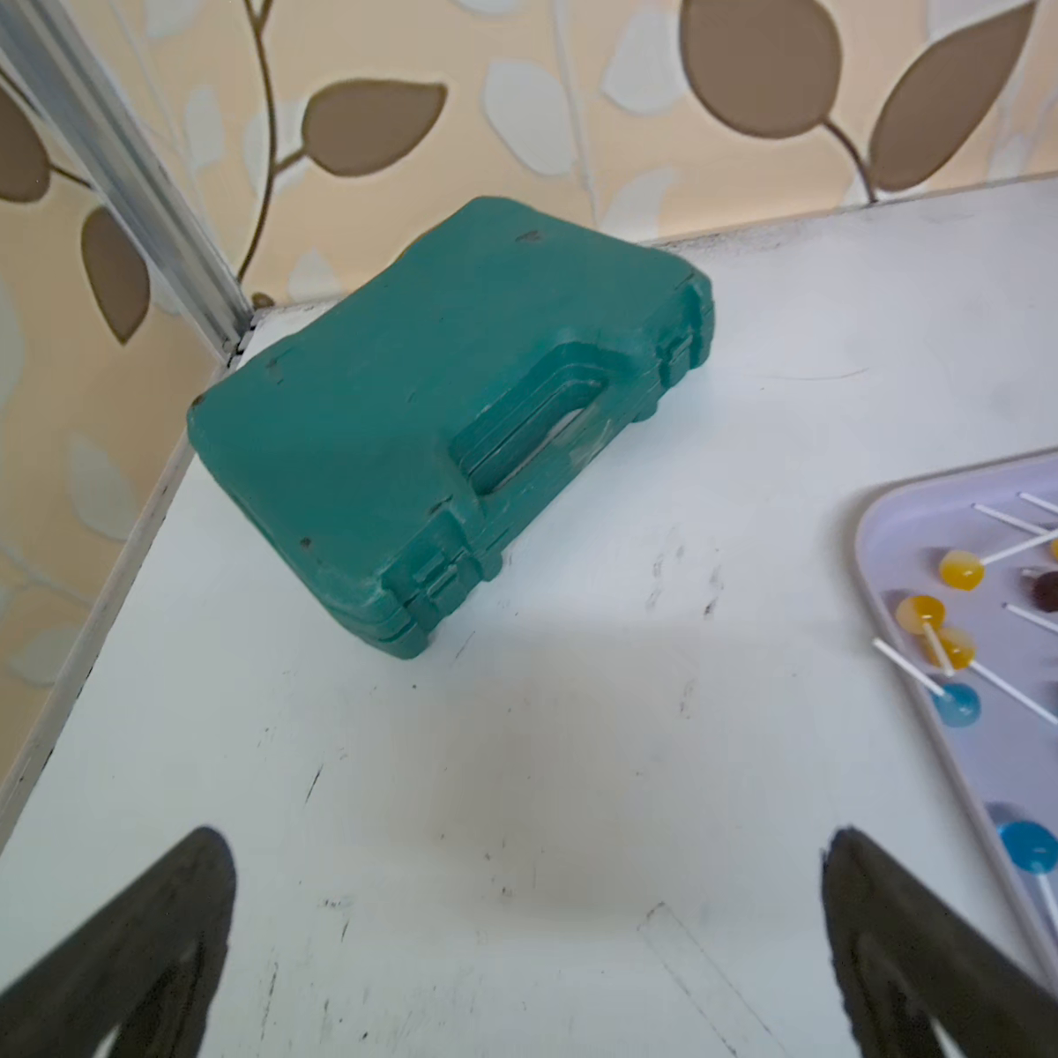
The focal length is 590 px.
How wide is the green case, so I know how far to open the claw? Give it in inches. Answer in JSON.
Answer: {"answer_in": 9.3}
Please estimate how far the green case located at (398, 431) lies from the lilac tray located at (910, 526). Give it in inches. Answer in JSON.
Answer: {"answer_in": 9.1}
